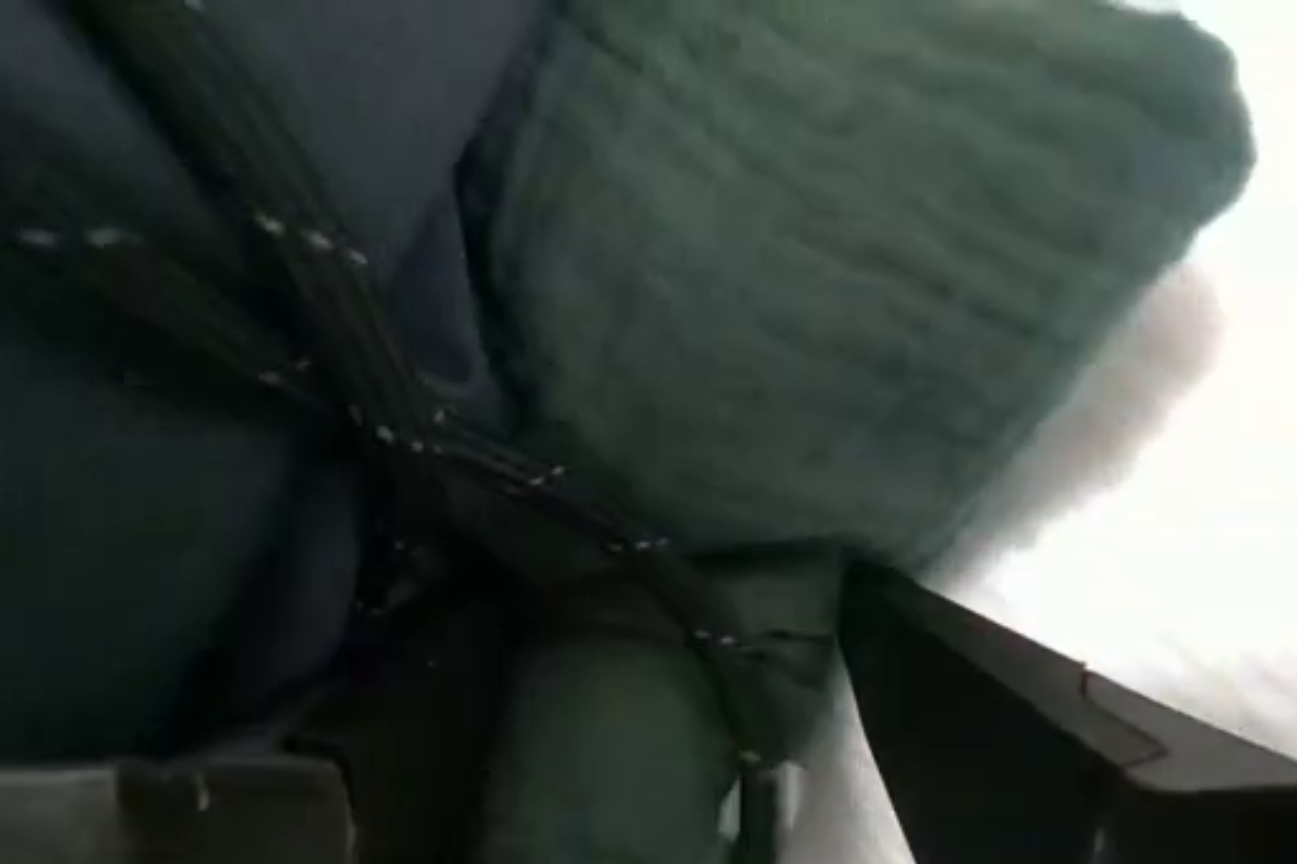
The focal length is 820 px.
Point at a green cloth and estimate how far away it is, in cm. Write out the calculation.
Position in the image: (847, 201)
Edge pixels: (495, 283), (1146, 283)
Apparent size = 1146 - 495 = 651 px
Physical size ≈ 6.8 cm
Distance from the camera = focal length * physical size / apparent size = 820 * 6.8 / 651 = 8.6 cm
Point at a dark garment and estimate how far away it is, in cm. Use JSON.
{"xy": [64, 530], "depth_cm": 6.2}
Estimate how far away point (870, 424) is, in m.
0.09
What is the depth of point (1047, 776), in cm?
6.5
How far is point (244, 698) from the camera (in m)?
0.08
